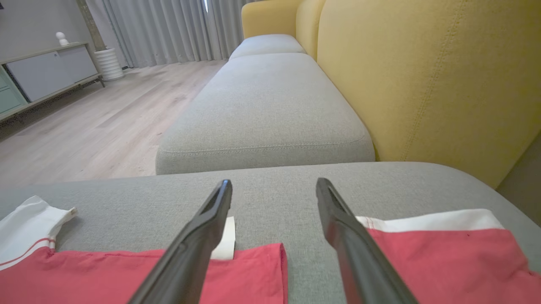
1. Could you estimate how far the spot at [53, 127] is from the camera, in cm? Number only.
158.0
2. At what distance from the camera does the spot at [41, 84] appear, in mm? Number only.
1712
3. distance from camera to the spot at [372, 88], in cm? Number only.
53.8
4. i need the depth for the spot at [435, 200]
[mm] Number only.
276
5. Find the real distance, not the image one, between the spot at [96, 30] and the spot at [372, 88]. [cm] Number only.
343.1
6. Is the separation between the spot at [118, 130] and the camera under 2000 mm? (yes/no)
Yes
